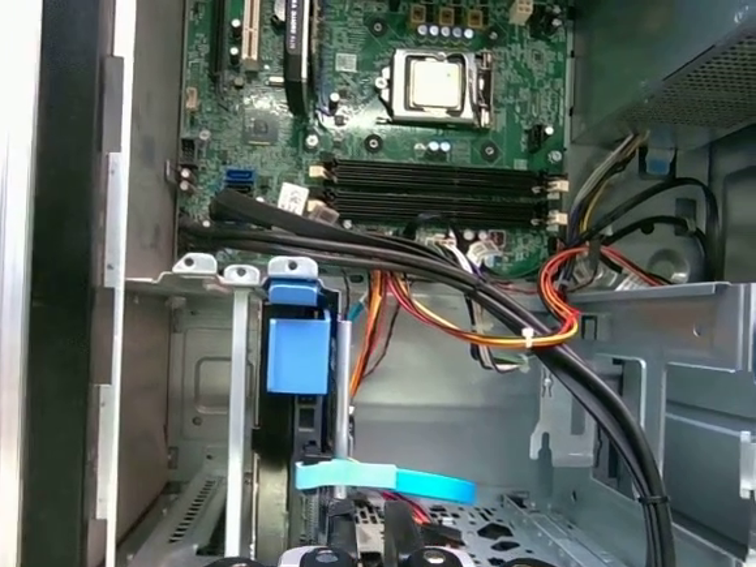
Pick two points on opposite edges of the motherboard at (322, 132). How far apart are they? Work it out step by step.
Physical size: about 24.3 cm
Opposite edges: (181, 129), (563, 138)
Size in the image = sqrt((563 - 181)^2 + (138 - 129)^2) = 382 px
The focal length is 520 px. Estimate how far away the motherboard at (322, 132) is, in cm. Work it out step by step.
Depth = focal length * physical size / size in the image = 520 * 24.3 / 382 = 33.1 cm
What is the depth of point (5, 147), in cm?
32.7
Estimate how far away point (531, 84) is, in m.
0.332
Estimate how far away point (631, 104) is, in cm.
28.2
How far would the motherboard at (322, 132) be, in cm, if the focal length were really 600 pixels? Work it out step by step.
Depth = focal length * physical size / size in the image = 600 * 24.3 / 382 = 38.2 cm
